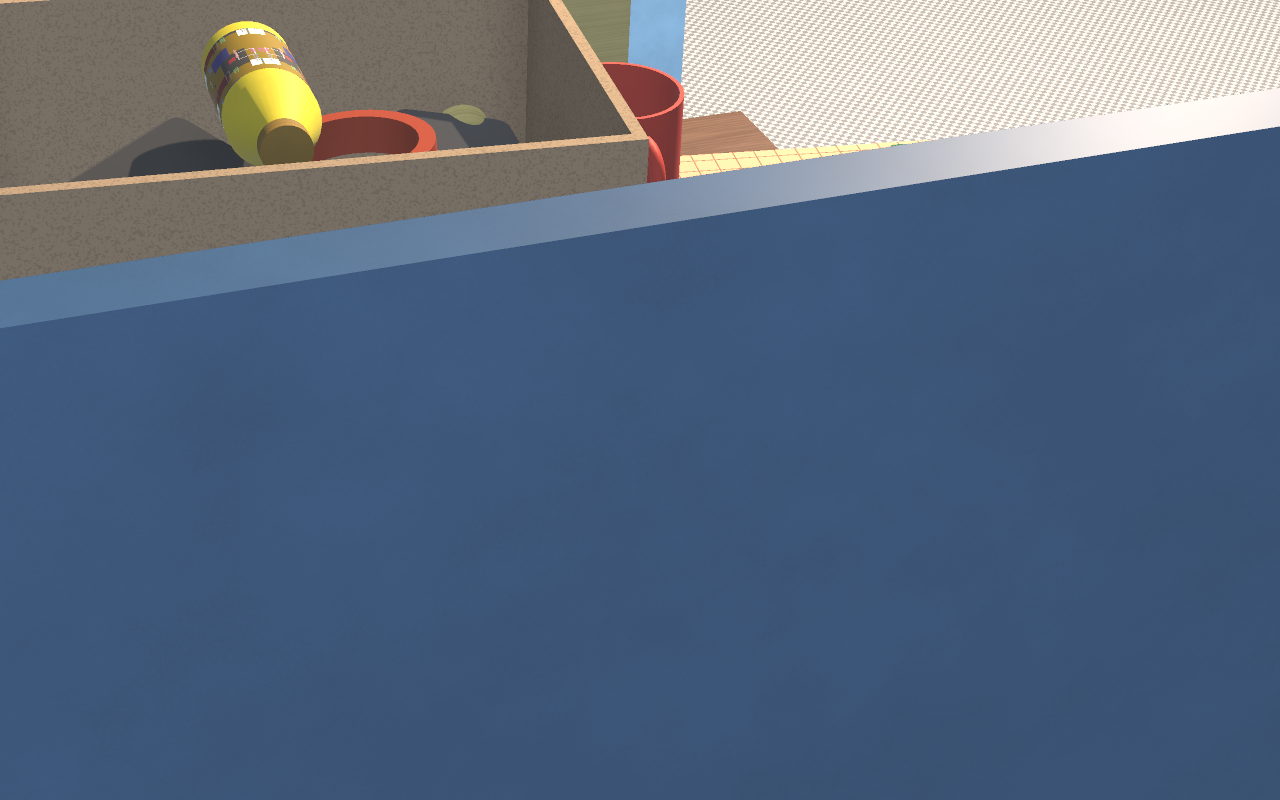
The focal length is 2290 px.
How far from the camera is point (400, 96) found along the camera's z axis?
1511 mm

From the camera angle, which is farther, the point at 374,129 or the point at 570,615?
the point at 374,129

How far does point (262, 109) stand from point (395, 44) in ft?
0.745

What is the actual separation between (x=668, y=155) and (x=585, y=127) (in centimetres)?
15.2

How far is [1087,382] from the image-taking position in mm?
618

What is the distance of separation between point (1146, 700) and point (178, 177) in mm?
692

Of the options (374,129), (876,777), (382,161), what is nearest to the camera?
(876,777)

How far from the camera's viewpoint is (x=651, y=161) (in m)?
1.492

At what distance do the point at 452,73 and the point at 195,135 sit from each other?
189 mm

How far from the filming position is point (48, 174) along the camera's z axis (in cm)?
147.1

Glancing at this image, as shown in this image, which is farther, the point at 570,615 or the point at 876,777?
the point at 876,777

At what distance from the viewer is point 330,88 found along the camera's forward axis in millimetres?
1494

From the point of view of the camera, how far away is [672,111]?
1.519m

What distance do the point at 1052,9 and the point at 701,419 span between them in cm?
336.5

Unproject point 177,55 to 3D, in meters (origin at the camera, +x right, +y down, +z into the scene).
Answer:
(-0.294, -0.219, 1.452)

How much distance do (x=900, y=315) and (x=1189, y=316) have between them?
0.092 meters

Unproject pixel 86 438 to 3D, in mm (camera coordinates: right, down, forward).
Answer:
(-122, 9, 505)

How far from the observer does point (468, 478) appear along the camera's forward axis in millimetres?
553

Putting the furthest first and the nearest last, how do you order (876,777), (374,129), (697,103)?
1. (697,103)
2. (374,129)
3. (876,777)

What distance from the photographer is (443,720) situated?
0.591 m

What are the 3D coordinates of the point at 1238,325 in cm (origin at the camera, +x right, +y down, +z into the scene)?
(16.5, -2.0, 62.9)

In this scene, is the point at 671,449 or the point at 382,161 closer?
the point at 671,449

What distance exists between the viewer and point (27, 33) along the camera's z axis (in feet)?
4.649
